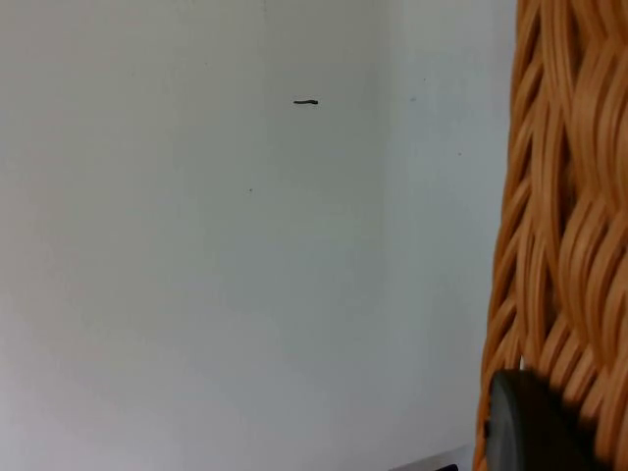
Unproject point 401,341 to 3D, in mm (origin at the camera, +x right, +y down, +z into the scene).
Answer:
(54, 62, 390)

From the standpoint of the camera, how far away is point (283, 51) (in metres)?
0.327

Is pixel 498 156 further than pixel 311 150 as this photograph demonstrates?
Yes

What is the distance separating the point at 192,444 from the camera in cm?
34.6

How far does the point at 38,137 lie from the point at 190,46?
87mm

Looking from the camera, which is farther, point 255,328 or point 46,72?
point 255,328

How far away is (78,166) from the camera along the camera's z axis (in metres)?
0.298

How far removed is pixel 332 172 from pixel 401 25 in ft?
0.308

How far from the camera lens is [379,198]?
365mm

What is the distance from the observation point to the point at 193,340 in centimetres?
33.6

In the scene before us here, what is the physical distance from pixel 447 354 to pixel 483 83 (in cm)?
17.7

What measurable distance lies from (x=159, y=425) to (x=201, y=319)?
0.208 ft

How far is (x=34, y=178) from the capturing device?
291 millimetres

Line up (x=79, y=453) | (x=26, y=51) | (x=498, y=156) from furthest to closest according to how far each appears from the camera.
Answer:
(x=498, y=156) → (x=79, y=453) → (x=26, y=51)

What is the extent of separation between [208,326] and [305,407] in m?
0.083

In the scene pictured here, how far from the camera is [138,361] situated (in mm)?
326

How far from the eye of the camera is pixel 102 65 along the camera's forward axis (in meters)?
0.294

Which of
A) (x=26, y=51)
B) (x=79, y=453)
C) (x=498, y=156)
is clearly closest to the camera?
(x=26, y=51)

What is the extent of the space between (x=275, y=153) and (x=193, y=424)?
0.160 metres

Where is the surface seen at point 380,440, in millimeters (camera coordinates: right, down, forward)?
(40, 127, 396)

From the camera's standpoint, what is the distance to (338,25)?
1.102 ft

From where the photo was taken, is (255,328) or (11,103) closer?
(11,103)

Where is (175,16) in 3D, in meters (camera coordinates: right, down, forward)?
(-0.072, -0.115, 0.303)
